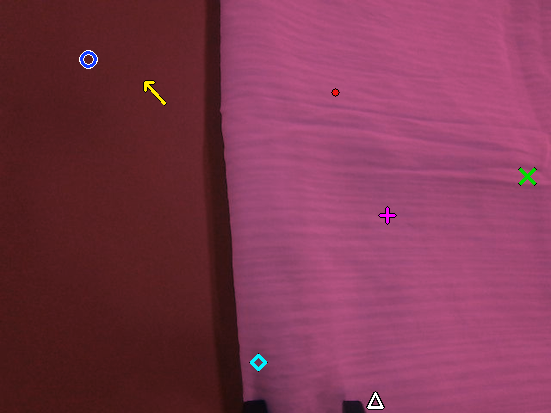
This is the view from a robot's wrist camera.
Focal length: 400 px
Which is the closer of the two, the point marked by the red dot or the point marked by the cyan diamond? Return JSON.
{"value": "point marked by the cyan diamond"}
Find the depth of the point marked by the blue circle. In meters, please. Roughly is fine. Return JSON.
{"value_m": 0.18}
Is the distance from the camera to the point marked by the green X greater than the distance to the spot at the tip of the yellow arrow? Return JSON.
{"value": true}
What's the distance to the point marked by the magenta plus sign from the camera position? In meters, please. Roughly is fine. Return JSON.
{"value_m": 0.19}
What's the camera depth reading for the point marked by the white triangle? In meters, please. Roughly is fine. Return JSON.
{"value_m": 0.17}
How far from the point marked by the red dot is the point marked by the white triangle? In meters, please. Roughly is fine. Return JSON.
{"value_m": 0.14}
